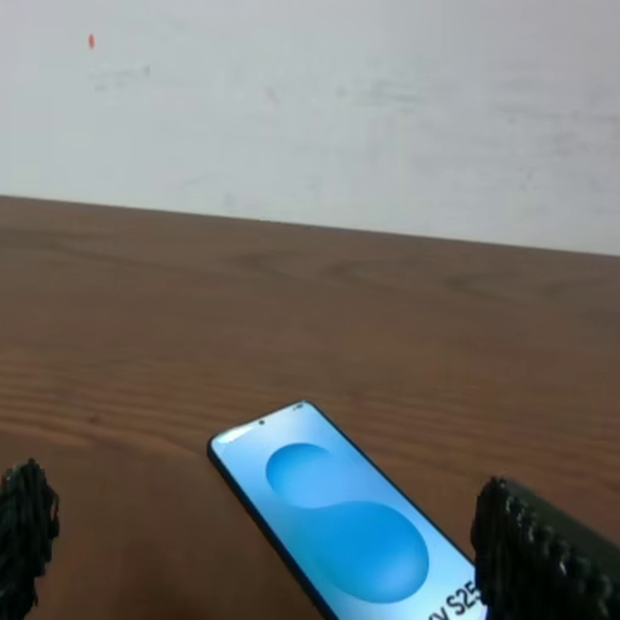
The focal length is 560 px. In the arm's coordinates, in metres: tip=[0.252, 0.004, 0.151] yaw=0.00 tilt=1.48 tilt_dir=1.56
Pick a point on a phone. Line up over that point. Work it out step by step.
Phone: at (376, 565)
Where the gripper would land: below the image
Error right in the image ≈ 0.066 m
Error up in the image ≈ 0.096 m
Image right, in the arm's axes = (cos(yaw), sin(yaw)) = (cos(0.00), sin(0.00)) = (1.000, 0.000)
Image up, in the arm's axes = (-sin(yaw), cos(yaw)) = (0.000, 1.000)
Move = error right × image right + error up × image up = 0.066 × (1.000, 0.000) + 0.096 × (0.000, 1.000) = (0.066, 0.096) m
Target = tip + move = (0.252, 0.004) + (0.066, 0.096) = (0.318, 0.100) m
Distance to move = √(0.066² + 0.096²) = 0.116 m
Lined up already (within 0.02 m)? 0.116 ≥ 0.02, so no
